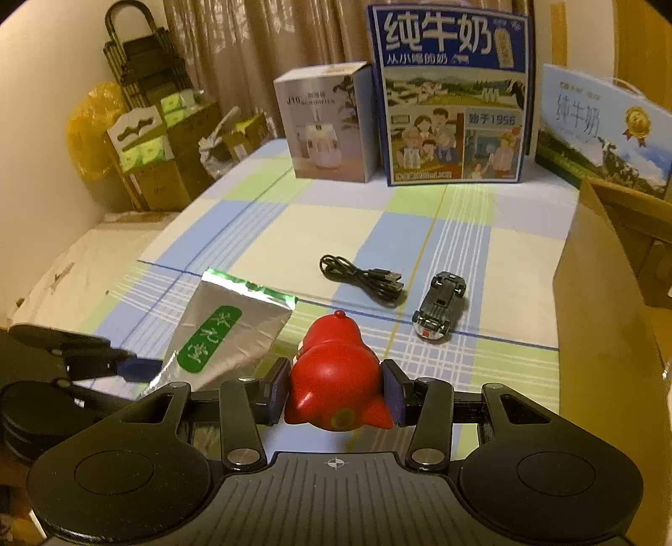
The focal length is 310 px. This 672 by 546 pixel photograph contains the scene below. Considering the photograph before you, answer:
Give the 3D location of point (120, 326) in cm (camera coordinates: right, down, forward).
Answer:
(-27.2, 4.6, 33.1)

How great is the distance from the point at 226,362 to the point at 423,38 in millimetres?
415

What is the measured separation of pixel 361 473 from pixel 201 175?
1.297 m

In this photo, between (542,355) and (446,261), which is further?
(446,261)

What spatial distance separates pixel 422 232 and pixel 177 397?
1.127ft

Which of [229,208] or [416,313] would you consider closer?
[416,313]

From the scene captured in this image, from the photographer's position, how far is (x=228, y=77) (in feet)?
4.459

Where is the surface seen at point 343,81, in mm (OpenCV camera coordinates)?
(11, -285, 360)

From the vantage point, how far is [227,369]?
181 millimetres

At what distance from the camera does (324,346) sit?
13.2 centimetres

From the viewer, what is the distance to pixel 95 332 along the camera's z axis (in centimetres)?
33.0

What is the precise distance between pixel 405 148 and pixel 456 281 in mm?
236

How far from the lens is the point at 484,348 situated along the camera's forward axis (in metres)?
0.248

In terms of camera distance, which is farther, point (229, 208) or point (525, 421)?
point (229, 208)

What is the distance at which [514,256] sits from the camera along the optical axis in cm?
31.7

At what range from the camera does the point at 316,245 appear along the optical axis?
38.1 centimetres

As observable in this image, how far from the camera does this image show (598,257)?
0.536 ft
